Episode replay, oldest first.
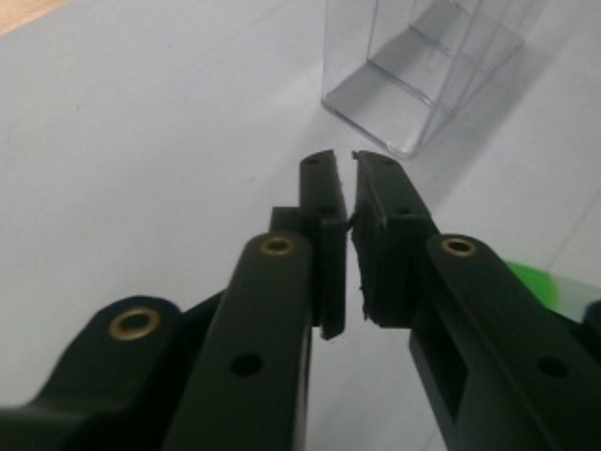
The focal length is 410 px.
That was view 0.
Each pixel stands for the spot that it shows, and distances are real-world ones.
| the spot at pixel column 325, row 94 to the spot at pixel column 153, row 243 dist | 4.6 inches. |
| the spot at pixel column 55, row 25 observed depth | 9.8 inches. |
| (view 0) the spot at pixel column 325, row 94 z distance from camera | 8.5 inches. |
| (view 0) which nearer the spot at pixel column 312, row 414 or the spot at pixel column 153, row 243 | The spot at pixel column 312, row 414. |
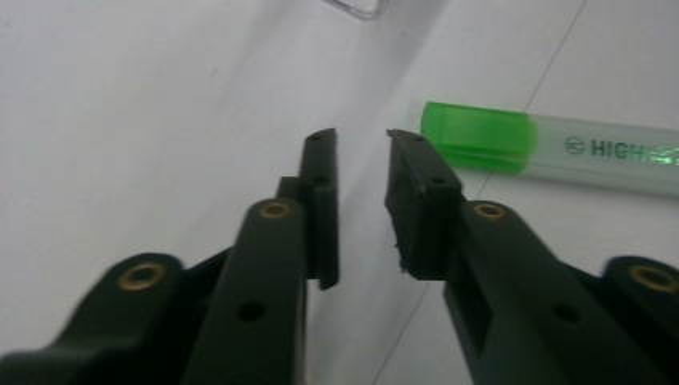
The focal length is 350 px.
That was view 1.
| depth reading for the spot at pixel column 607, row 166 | 5.1 inches. |
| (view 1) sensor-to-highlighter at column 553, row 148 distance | 5.2 inches. |
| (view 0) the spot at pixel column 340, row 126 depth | 8.2 inches. |
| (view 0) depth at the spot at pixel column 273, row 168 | 7.7 inches. |
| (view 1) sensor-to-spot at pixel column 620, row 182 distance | 5.3 inches. |
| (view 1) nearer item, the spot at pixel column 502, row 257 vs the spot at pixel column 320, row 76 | The spot at pixel column 502, row 257. |
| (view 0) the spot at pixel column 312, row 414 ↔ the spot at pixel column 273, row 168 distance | 4.3 inches. |
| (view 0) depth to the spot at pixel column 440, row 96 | 8.0 inches. |
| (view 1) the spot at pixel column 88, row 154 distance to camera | 5.8 inches. |
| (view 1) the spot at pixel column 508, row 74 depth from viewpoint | 6.0 inches. |
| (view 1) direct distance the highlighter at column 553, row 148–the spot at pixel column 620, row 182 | 1.3 inches. |
